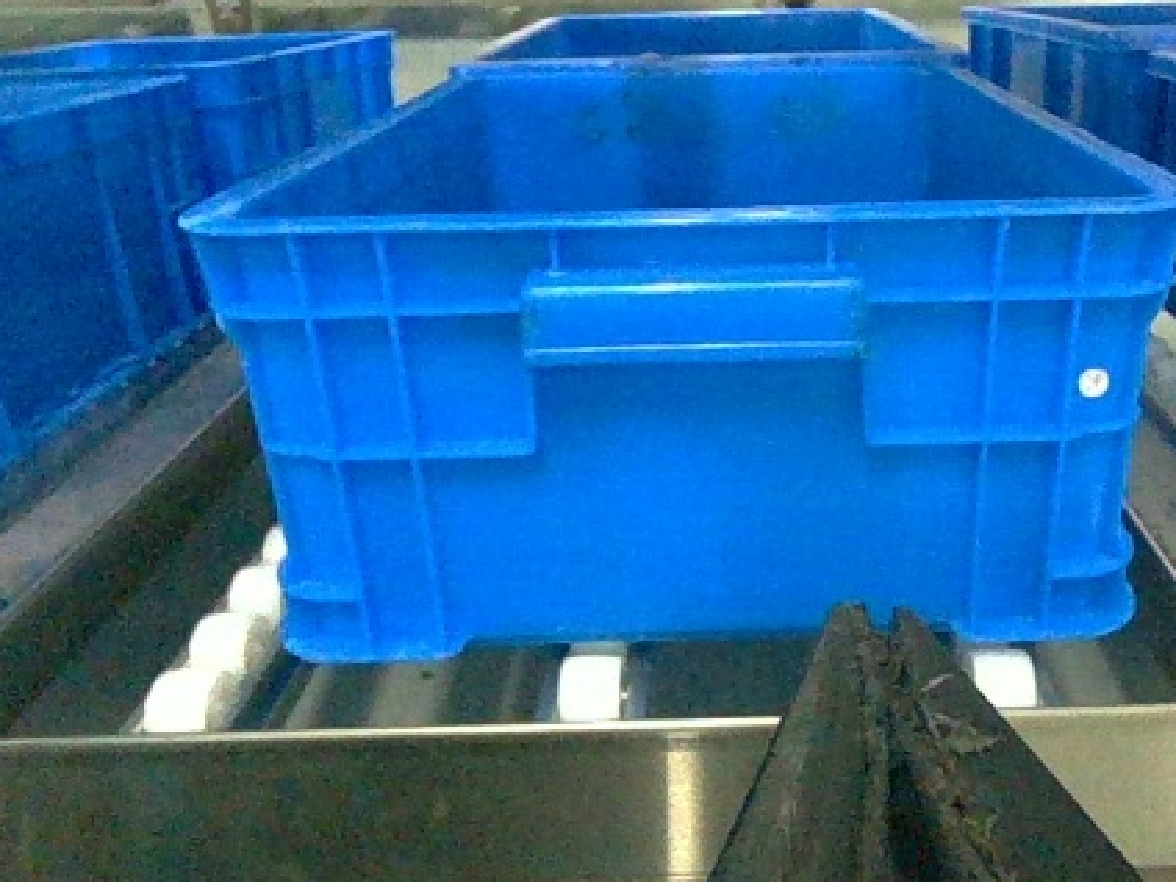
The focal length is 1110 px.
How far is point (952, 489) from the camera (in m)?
0.374
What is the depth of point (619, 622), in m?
0.396
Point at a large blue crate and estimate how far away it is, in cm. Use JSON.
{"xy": [630, 350], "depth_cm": 33.4}
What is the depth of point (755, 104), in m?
0.721
